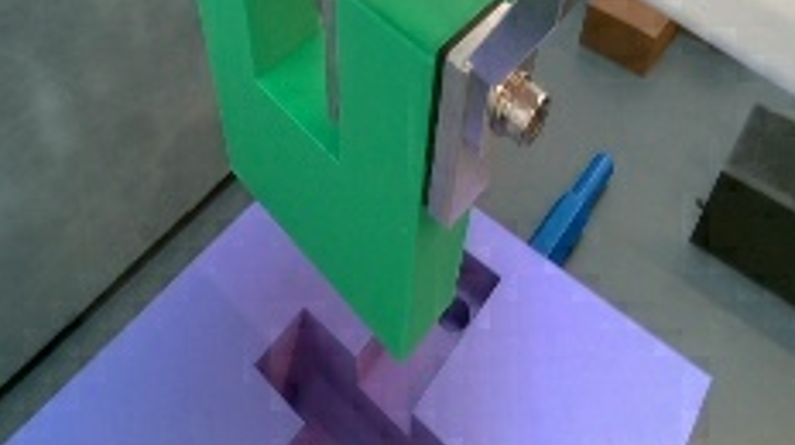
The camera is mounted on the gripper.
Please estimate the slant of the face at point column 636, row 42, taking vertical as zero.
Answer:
Around 2°.
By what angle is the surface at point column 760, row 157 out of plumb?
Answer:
Around 39°.
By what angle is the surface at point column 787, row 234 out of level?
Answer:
Around 88°.
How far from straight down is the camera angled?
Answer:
Around 44°.
